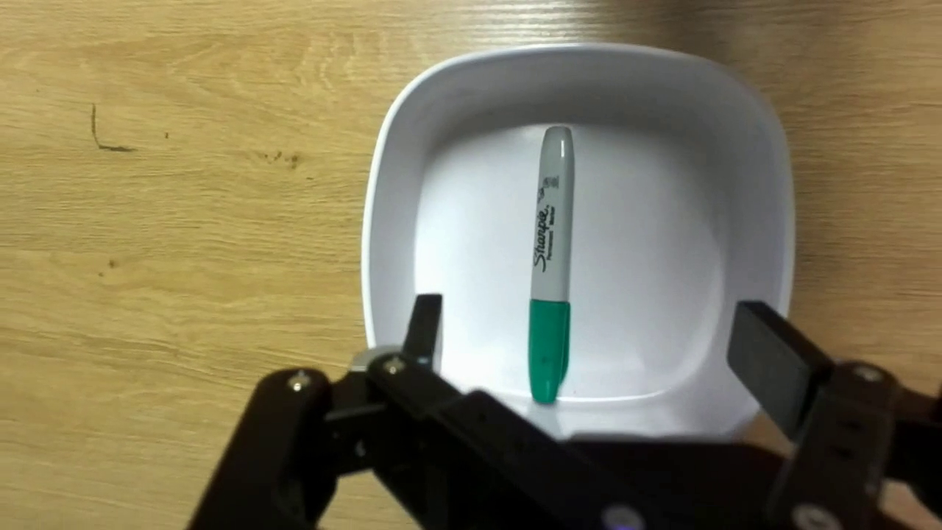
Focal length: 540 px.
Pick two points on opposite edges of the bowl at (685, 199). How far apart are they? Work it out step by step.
Physical size ≈ 17.7 cm
Edge pixels: (362, 241), (793, 241)
Size in the image = 793 - 362 = 431 px
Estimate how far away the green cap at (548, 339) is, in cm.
29.1
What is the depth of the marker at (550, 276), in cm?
29.0
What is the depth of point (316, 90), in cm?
30.8
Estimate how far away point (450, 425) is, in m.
0.092
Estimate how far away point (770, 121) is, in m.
0.209
